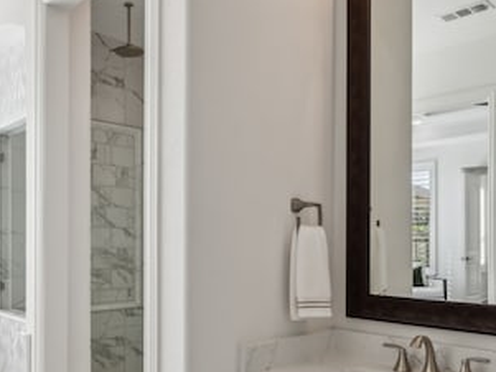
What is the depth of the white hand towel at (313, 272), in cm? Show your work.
Edges: (310, 225), (310, 318)
Actual size ≈ 32.4 cm
Size in pixels = 318 − 225 = 93 px
Focal length ≈ 530 px
Depth = focal length × actual size ÷ size in pixels = 530 × 32.4 ÷ 93 = 184.6 cm
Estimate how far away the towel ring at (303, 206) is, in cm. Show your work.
Edges: (290, 207), (323, 215)
Actual size ≈ 12.3 cm
Size in pixels = √((323 − 290)² + (215 − 207)²) = 34 px
Depth = focal length × actual size ÷ size in pixels = 530 × 12.3 ÷ 34 = 191.7 cm
